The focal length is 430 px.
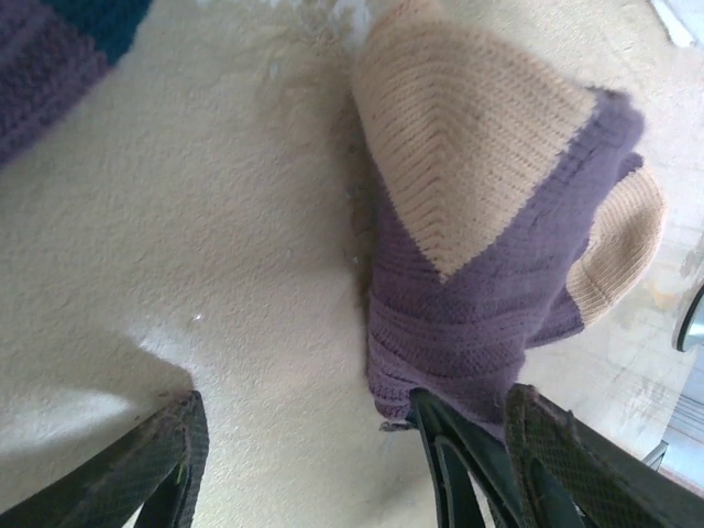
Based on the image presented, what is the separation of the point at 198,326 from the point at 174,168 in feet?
0.11

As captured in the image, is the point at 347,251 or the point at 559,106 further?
the point at 347,251

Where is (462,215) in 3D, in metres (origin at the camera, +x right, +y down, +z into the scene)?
(0.022, -0.009, 0.080)

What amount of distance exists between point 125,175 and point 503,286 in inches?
3.01

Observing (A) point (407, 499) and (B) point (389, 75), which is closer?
(B) point (389, 75)

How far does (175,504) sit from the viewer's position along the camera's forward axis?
8.0 cm

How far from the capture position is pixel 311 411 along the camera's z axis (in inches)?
4.82

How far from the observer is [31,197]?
0.07 metres

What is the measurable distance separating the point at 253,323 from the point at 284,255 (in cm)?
1.8

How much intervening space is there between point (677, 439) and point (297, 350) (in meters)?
0.66

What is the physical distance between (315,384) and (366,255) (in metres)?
0.04

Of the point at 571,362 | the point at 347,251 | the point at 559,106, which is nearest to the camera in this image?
the point at 559,106

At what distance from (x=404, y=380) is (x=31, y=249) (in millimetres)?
89

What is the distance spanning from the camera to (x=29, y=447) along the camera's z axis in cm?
7.8

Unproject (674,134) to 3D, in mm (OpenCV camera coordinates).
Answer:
(180, -70, 233)

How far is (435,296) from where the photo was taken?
92mm

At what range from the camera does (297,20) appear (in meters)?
0.09

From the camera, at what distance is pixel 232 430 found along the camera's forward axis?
4.20 inches

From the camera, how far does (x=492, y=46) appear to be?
0.07 metres

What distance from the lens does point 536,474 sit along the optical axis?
0.266ft

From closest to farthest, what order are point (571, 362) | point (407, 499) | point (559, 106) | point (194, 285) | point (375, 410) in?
1. point (559, 106)
2. point (194, 285)
3. point (375, 410)
4. point (407, 499)
5. point (571, 362)

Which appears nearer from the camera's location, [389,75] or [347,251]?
[389,75]

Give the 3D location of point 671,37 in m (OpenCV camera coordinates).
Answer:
(0.145, -0.100, 0.190)
